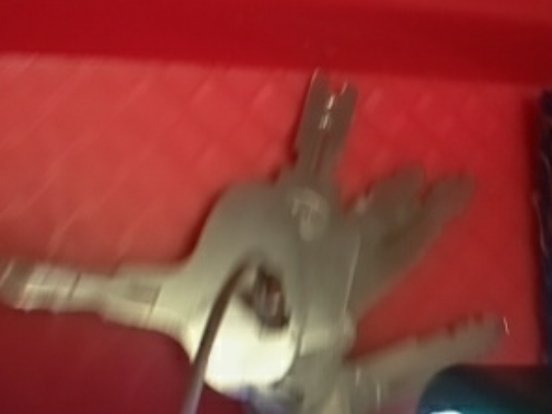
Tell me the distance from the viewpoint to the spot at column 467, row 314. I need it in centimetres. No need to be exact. Around 14 centimetres
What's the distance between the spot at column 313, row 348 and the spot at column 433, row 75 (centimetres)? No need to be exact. Around 7 centimetres
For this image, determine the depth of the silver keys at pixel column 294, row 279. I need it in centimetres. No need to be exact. Around 12 centimetres
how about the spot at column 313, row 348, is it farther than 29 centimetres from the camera No
